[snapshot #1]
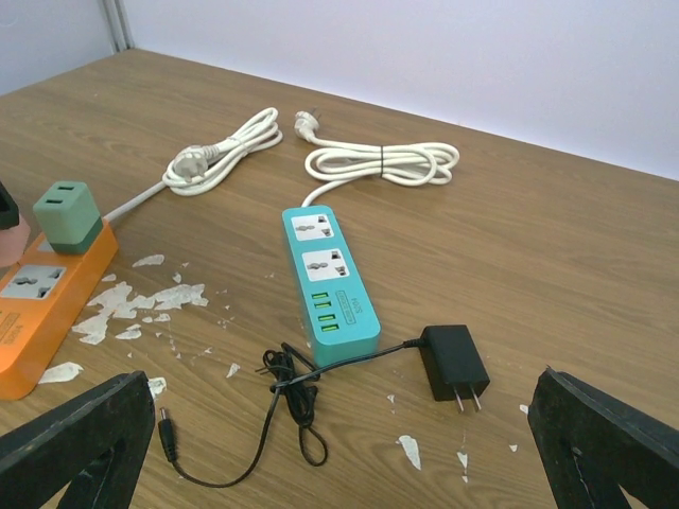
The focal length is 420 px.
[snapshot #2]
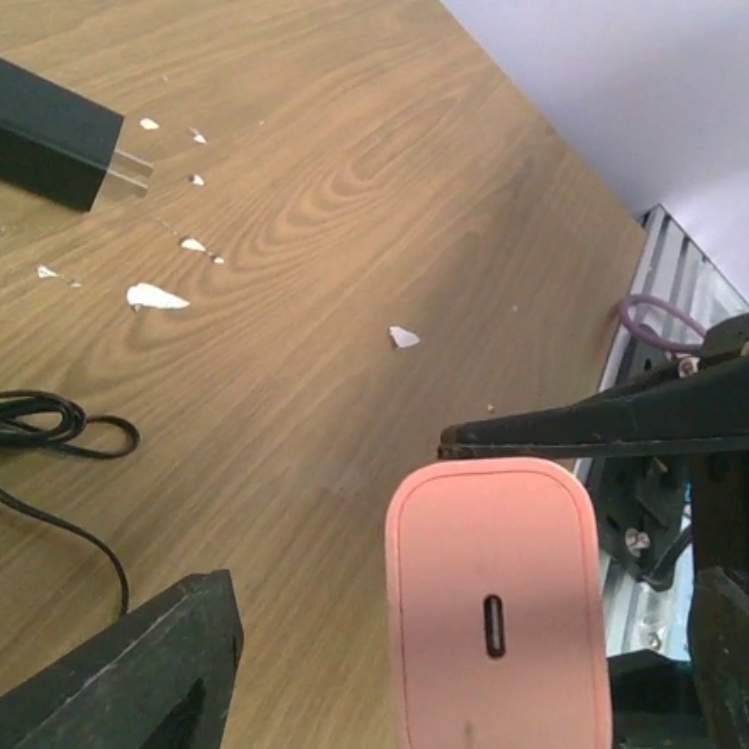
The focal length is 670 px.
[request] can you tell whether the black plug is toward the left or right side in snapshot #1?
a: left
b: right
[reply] b
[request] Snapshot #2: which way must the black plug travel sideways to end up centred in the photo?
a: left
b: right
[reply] b
